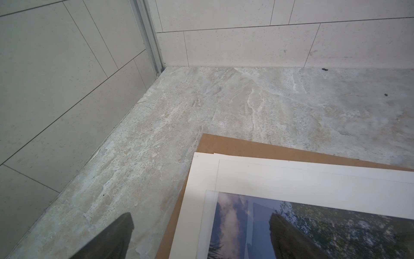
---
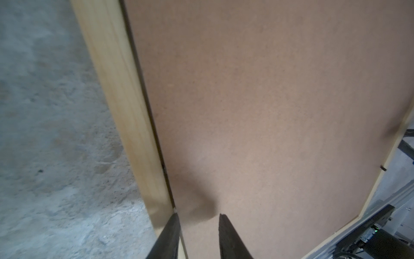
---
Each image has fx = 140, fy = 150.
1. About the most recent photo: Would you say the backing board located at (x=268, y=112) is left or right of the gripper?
right
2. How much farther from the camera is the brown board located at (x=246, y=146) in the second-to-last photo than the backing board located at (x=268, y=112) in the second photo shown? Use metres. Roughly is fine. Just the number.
0.11
